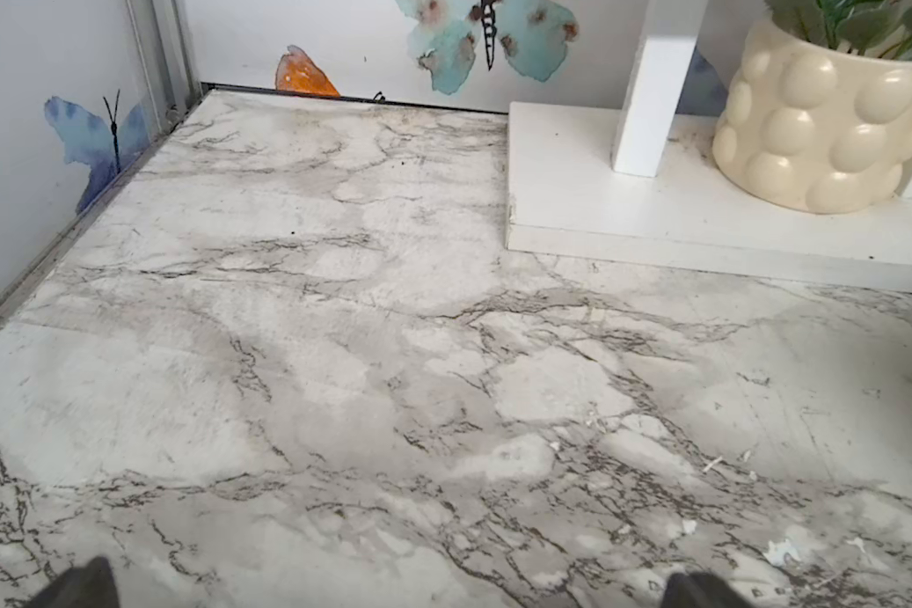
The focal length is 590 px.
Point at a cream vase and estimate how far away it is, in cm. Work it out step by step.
Pixel: (824, 122)
Opposite edges: (822, 213), (845, 52)
Size in pixels = sqrt((845 - 822)^2 + (213 - 52)^2) = 163 px
Physical size ≈ 8.0 cm
Distance from the camera = focal length * physical size / size in pixels = 590 * 8.0 / 163 = 29.0 cm
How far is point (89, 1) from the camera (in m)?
0.44
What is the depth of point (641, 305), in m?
0.30
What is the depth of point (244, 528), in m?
0.21
